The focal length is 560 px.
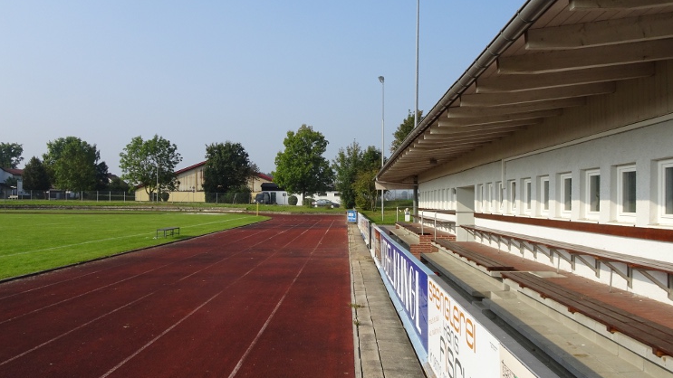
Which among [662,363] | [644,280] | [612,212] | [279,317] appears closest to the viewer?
[662,363]

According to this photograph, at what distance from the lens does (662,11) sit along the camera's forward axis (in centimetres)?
500

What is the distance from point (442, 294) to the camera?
16.4 ft

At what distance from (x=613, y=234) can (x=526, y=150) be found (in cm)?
457

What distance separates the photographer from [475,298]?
1098 centimetres

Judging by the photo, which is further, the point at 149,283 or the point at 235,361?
the point at 149,283

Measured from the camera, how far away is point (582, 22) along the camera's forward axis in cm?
522

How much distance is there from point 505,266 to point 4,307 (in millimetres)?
10018

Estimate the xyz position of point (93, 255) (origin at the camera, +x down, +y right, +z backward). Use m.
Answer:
(2.50, -9.10, -20.87)

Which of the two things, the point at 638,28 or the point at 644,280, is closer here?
the point at 638,28

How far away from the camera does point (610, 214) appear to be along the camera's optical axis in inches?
344

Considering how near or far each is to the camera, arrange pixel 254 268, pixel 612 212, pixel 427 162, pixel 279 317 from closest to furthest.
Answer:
1. pixel 612 212
2. pixel 279 317
3. pixel 254 268
4. pixel 427 162

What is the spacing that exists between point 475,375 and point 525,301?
20.9 ft

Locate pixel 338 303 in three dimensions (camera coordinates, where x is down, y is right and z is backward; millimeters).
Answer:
(2485, 38, -12124)

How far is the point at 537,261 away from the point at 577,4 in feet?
27.0

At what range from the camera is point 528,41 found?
5300mm

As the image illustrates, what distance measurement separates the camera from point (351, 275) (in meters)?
16.6

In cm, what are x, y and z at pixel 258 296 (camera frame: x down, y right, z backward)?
(250, -181, -1298)

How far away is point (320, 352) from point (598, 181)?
551 cm

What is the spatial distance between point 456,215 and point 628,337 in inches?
611

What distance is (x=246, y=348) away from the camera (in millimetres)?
8257

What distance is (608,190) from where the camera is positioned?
8.70m

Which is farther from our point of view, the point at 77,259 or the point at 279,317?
the point at 77,259
